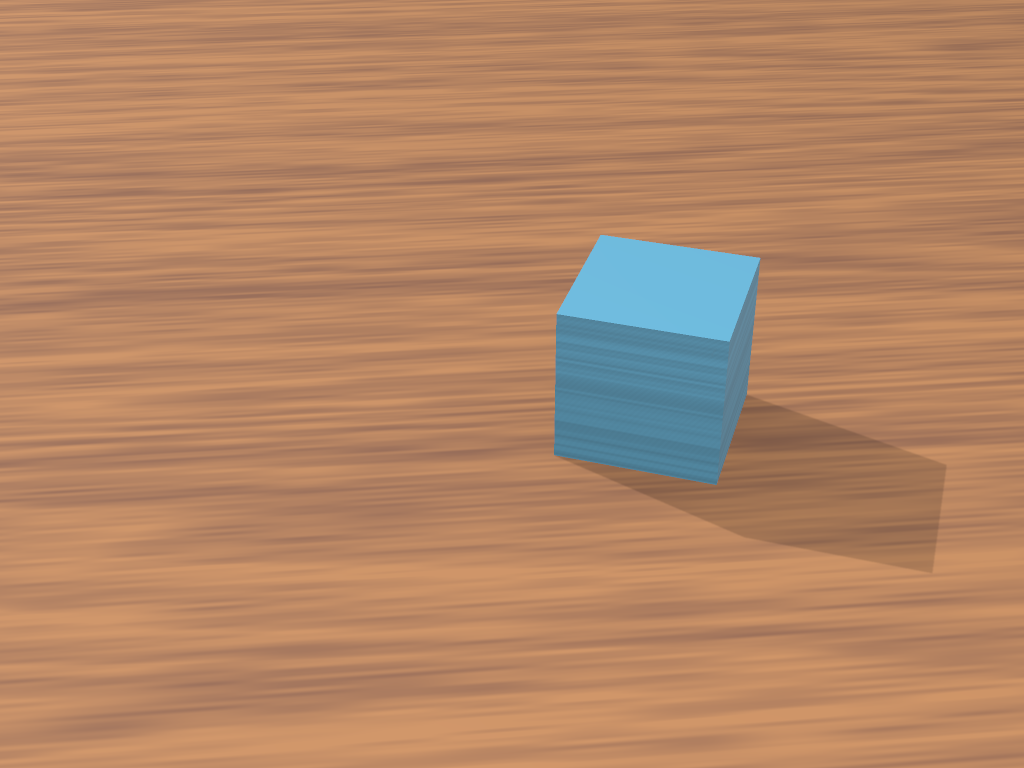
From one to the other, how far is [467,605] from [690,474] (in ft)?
0.203

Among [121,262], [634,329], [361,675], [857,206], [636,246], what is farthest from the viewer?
[857,206]

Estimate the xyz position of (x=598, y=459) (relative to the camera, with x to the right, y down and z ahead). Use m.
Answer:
(0.019, 0.017, 0.339)

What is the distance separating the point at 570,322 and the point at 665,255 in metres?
0.034

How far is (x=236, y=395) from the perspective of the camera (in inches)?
14.24

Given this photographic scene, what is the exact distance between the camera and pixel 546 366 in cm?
37.2

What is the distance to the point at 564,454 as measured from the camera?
341 mm

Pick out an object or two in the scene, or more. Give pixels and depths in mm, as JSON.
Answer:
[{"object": "cube", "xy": [654, 357], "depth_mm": 320}]

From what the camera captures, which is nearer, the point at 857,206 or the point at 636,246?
the point at 636,246

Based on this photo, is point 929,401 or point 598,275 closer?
point 598,275

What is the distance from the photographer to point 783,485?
33.3 centimetres

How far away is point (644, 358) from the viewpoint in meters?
0.321

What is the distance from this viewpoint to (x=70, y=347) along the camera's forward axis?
379 mm

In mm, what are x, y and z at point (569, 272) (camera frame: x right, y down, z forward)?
(15, -30, 410)

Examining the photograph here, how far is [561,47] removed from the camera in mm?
543

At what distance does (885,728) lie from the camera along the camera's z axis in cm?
27.4

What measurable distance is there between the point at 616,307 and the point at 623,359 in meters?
0.011

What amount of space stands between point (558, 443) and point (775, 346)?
71 mm
